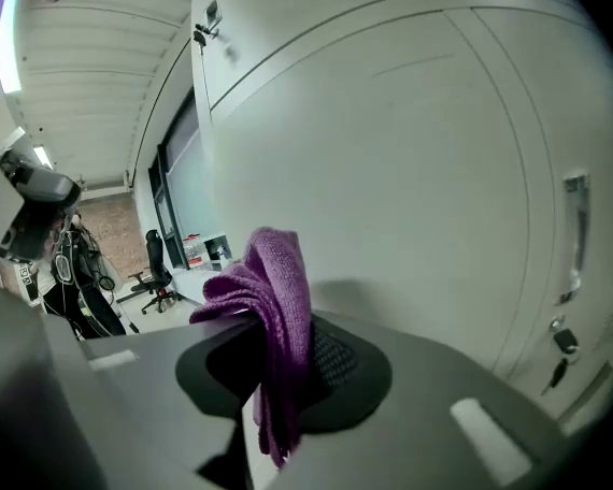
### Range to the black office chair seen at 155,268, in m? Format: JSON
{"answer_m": 1.76}

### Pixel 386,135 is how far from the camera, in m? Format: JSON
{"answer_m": 0.09}

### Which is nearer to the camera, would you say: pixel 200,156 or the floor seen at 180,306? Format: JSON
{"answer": "pixel 200,156"}

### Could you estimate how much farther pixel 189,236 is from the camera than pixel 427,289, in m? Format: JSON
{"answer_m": 1.49}

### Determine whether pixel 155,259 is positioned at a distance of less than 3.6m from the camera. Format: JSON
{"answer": true}

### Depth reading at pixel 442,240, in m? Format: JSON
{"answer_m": 0.10}

